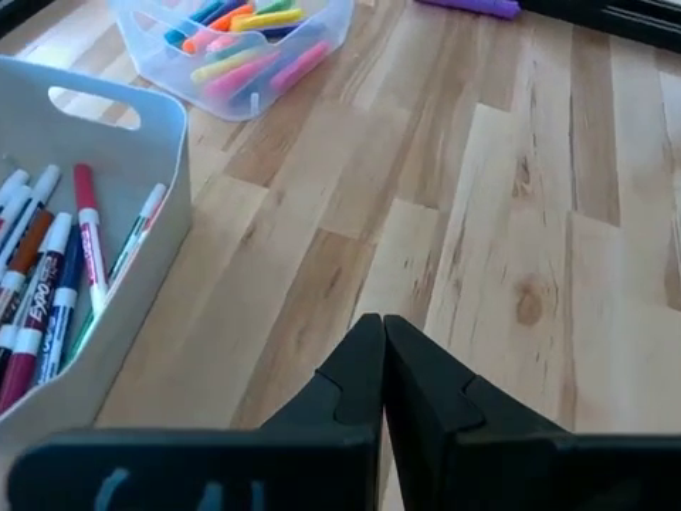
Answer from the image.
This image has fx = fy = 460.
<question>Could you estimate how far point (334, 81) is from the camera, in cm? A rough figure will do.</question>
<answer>Approx. 42 centimetres</answer>
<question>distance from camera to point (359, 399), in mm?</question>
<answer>Approx. 65 millimetres</answer>
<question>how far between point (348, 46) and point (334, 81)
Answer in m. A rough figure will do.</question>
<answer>Approx. 0.06 metres</answer>
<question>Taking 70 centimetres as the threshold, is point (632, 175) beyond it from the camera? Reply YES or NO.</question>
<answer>NO</answer>
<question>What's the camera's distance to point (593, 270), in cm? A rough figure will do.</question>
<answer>Approx. 33 centimetres</answer>
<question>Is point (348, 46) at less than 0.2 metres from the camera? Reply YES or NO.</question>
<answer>NO</answer>
